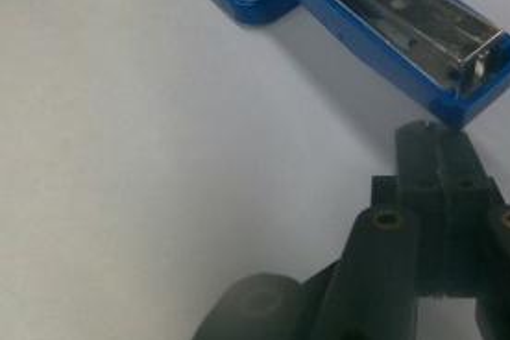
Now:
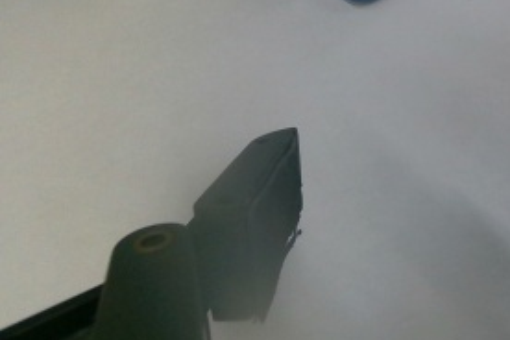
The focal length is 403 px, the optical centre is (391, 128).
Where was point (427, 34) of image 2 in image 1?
[330, 75]
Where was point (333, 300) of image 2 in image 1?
out of view
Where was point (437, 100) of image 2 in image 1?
[328, 175]
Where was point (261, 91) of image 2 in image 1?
[100, 152]
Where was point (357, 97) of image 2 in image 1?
[226, 166]
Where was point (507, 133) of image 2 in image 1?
hidden
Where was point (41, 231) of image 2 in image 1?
out of view
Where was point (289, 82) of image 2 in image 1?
[139, 139]
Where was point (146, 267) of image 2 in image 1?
on the gripper
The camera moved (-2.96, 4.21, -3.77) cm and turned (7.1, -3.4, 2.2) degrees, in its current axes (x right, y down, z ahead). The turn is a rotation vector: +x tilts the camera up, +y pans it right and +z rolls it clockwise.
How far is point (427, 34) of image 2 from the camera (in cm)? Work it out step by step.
Match in image 1: (330, 75)
Lens distortion: small
Corrected for the turn = (330, 75) rotated by (-7.1, 3.4, -2.2) degrees = (354, 127)
Parallax in y = 127 - 34 = 93 px
Pixels from centre = 127 - 128 = -1 px
Depth = (focal length × move down - pixels from centre × move ahead) / parallax = (403 × 4.21 - (-1) × (-3.77)) / 93 = (1696.63 - 3.77) / 93 = 1692.86 / 93 = 18.2 cm
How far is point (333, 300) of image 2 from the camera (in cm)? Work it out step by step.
Match in image 1: out of view, so can't triangulate
Estimated depth ≈ 12.5 cm
